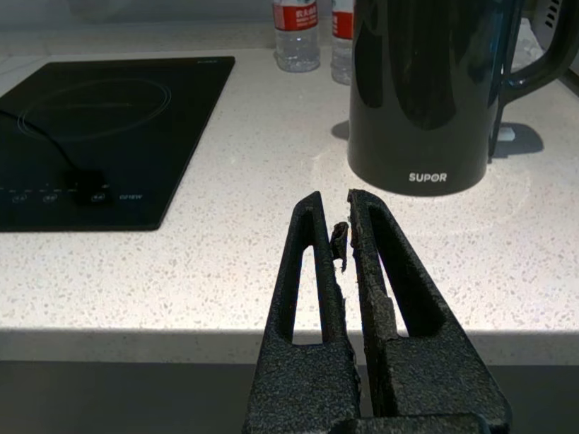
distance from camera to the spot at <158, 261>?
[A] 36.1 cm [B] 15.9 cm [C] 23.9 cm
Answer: A
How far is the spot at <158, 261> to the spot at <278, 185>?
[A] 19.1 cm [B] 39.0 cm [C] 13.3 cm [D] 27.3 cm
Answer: C
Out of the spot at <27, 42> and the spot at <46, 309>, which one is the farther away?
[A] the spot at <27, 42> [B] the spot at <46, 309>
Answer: A
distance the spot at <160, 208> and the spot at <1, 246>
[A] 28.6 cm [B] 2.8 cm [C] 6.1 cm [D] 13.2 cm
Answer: D
